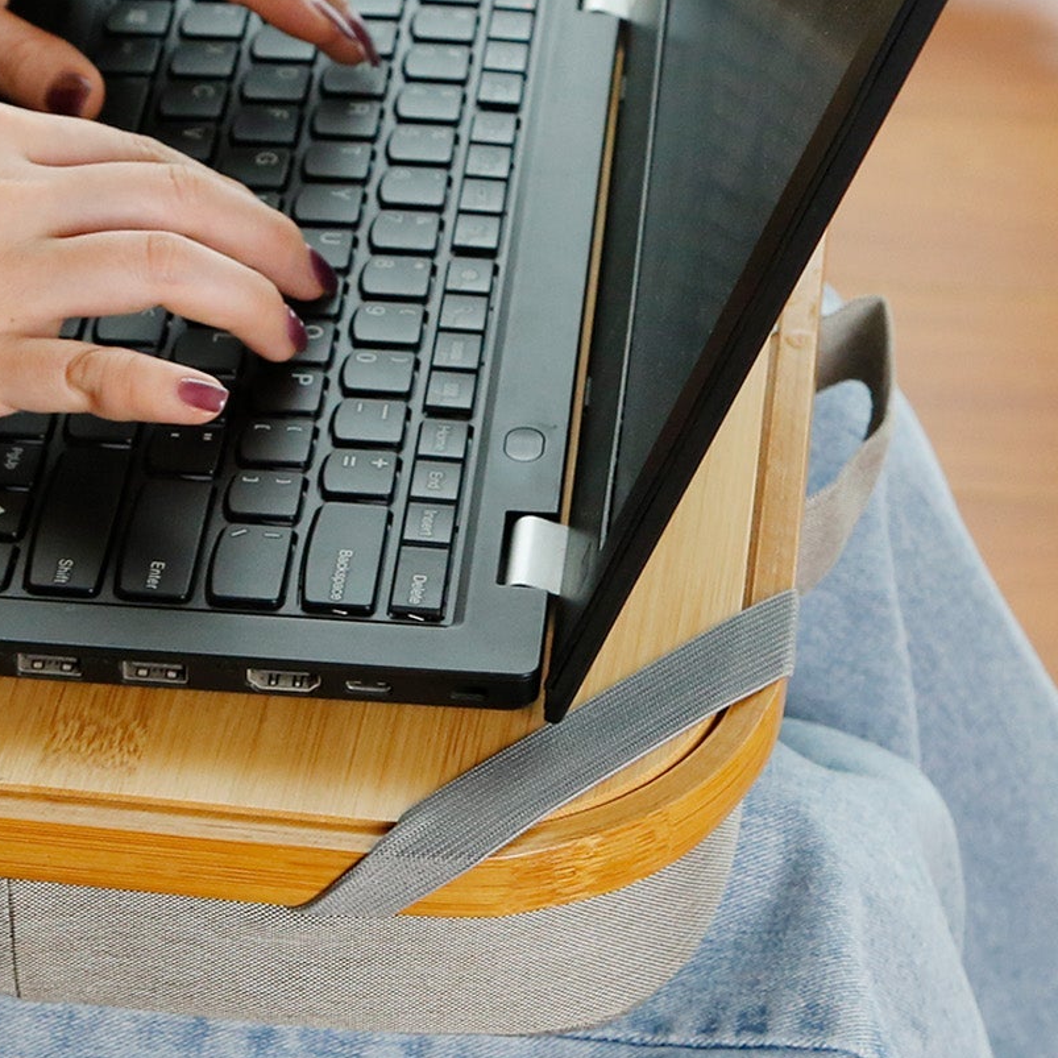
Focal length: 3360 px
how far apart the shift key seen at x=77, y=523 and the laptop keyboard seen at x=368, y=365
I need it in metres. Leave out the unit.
0.082

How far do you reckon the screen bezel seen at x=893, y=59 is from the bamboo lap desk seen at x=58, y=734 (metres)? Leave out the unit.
0.236

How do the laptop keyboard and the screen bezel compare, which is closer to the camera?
screen bezel

